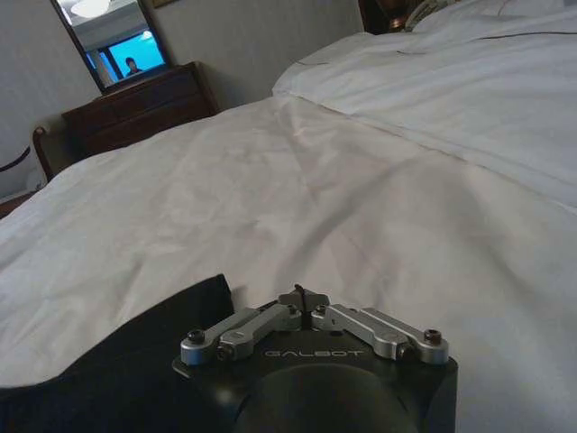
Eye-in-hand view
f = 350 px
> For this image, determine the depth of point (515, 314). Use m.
0.218 metres
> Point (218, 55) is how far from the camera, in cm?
325.4 centimetres
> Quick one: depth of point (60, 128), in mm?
2832 millimetres
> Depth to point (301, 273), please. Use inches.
12.9 inches
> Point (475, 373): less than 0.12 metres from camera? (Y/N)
N
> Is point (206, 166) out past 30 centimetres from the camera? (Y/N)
Y
